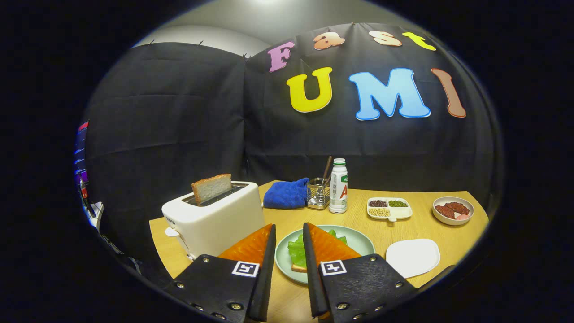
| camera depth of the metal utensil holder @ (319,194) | 52.0 cm |
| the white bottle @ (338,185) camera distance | 45.0 cm |
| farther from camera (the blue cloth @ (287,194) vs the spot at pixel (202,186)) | the blue cloth @ (287,194) |
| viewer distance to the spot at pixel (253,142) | 111.4 cm |
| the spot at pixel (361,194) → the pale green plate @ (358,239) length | 36.6 cm |
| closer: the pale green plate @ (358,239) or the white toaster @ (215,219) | the white toaster |
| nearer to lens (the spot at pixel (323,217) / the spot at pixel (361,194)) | the spot at pixel (323,217) |
